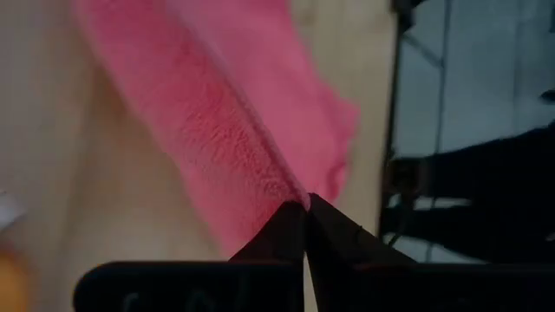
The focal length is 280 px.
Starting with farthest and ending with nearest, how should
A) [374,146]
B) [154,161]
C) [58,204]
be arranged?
[374,146] → [154,161] → [58,204]

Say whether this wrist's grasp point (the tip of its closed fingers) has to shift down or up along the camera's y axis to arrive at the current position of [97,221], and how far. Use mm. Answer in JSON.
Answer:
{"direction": "down", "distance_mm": 23}

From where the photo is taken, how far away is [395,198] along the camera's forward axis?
1.222 feet

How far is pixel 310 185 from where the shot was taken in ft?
0.95

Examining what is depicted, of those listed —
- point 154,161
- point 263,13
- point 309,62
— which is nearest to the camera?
point 154,161

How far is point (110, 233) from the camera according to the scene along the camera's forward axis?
0.19 meters

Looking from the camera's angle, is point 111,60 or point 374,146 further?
point 374,146

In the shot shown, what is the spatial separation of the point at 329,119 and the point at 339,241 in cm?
25.1

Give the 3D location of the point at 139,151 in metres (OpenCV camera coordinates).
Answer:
(-0.100, -0.005, 0.199)

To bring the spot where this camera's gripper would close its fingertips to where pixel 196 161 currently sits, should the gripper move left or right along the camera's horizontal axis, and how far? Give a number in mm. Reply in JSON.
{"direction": "left", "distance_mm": 68}

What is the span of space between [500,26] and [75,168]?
3.48 meters

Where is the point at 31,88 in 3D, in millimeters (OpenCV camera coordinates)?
(-147, -41, 165)

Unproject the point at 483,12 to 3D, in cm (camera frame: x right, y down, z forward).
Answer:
(175.1, -125.6, 238.7)

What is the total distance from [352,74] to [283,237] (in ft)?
1.01

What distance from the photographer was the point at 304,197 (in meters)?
0.10

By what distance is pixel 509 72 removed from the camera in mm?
2686

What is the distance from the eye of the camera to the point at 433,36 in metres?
1.92

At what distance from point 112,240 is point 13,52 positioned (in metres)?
0.13

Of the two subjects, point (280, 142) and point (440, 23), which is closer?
point (280, 142)

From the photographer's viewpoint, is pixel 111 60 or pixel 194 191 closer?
pixel 111 60

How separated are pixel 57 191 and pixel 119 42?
4.04 inches

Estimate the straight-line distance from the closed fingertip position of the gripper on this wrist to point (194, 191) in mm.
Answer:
131

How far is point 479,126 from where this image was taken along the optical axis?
235.0 cm

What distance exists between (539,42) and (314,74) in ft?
13.68

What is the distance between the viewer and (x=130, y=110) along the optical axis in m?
0.20

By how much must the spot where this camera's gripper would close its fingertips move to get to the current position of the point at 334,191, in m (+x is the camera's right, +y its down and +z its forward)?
(0.050, 0.017, 0.202)

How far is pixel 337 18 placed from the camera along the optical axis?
1.052 feet
